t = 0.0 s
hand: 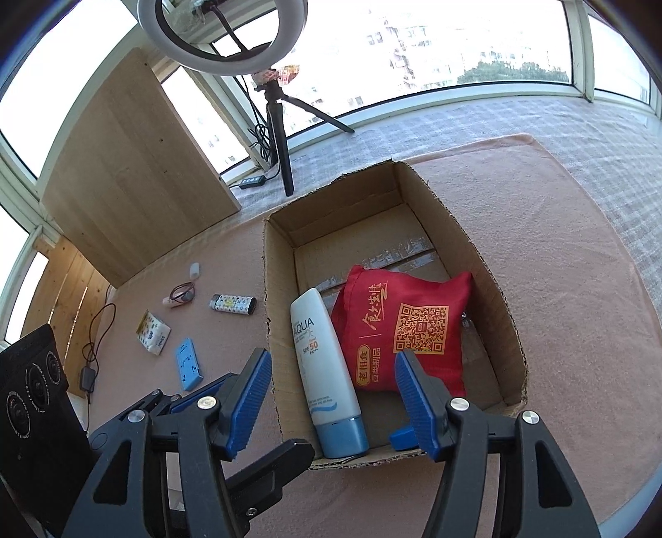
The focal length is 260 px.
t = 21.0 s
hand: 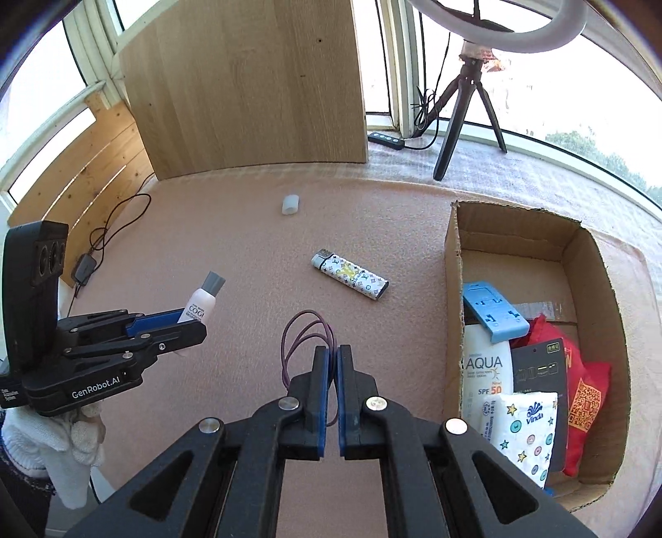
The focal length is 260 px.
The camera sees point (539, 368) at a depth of 13 centimeters.
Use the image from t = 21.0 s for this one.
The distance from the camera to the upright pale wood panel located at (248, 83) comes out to 30 centimeters.
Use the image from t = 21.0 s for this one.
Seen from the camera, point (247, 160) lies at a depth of 43 centimeters.
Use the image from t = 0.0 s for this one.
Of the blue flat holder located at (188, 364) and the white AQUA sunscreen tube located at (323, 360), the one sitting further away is the blue flat holder.
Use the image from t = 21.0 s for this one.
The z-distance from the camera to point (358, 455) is 7 centimeters.
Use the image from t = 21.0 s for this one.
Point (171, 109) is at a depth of 36 centimeters.
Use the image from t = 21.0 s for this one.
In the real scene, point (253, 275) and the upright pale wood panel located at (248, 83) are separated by 32 centimeters, point to point.
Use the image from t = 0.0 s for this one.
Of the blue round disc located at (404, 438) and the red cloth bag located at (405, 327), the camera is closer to the blue round disc.
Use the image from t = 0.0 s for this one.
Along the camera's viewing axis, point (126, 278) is 57 centimeters out.
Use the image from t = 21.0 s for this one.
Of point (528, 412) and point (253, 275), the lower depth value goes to point (528, 412).
